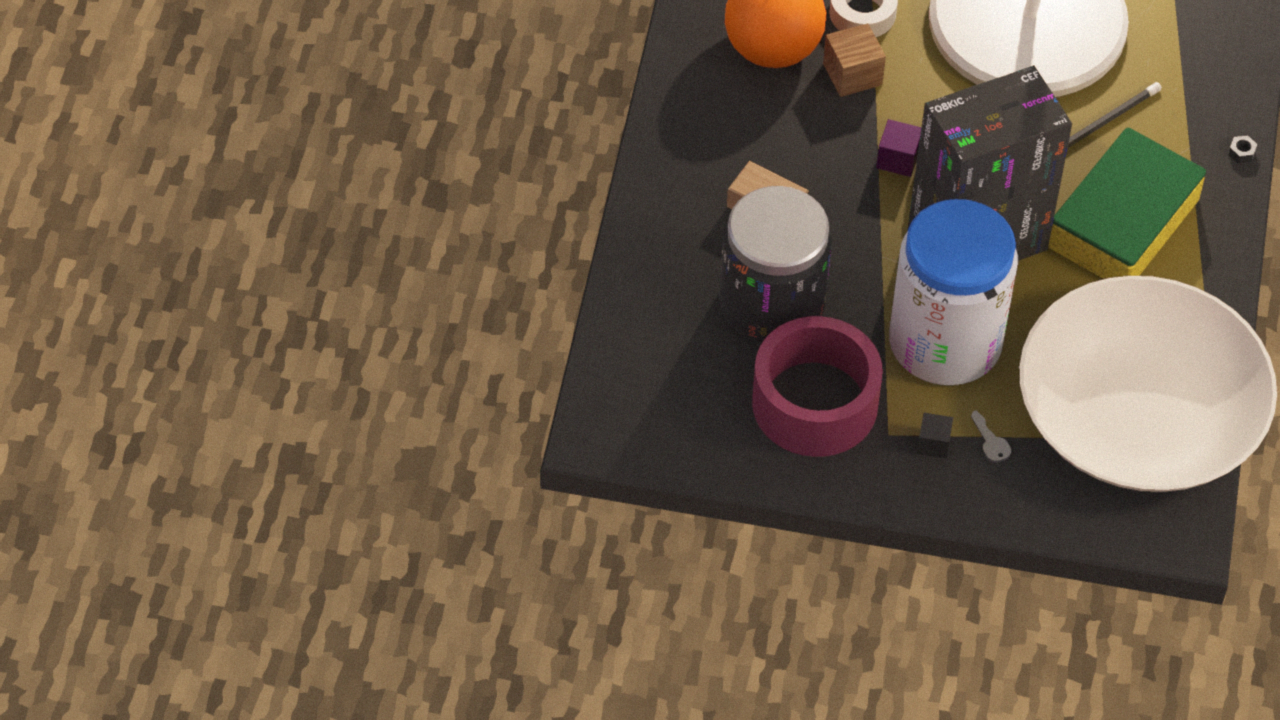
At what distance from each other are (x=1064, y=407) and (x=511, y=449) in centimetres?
103.4

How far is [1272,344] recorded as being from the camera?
363.0cm

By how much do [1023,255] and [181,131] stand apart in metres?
1.349

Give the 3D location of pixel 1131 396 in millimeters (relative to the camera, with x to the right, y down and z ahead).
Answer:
(376, 28, 2626)

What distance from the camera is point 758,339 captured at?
8.679ft

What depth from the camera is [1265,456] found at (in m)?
3.551

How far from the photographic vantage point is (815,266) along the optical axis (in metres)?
2.588

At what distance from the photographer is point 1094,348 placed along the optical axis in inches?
104.12

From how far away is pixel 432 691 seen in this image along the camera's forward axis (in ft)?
11.092

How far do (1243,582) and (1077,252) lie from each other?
87.9 cm

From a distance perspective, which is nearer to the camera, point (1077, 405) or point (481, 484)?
point (1077, 405)

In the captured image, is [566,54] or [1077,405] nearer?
[1077,405]

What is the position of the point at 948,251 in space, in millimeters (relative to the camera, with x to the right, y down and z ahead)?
(229, -80, 2541)

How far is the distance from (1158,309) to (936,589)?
85.7 cm

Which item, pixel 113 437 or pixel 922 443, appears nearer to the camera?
pixel 922 443

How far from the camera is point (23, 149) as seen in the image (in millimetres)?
3748

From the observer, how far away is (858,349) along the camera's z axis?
2600 millimetres
